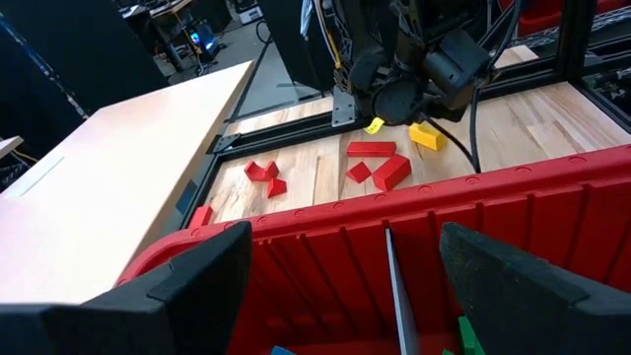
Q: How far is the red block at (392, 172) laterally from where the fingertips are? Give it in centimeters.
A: 10.9cm right
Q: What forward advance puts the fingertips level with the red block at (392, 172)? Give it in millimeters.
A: 395mm
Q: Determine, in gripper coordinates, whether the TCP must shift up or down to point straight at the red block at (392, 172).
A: down
